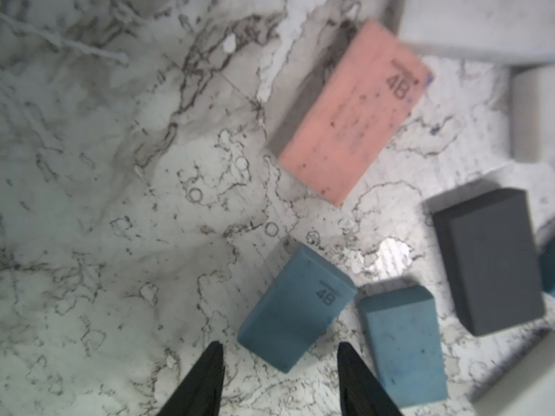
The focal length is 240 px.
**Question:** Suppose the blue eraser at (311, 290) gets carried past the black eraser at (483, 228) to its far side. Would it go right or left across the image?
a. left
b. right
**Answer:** b

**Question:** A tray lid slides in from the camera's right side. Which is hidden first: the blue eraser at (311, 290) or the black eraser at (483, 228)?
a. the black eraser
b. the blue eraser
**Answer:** a

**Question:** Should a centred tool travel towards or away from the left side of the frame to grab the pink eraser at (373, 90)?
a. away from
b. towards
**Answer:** a

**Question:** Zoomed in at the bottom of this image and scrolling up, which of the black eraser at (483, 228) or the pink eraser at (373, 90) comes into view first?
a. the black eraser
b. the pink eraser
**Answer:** a

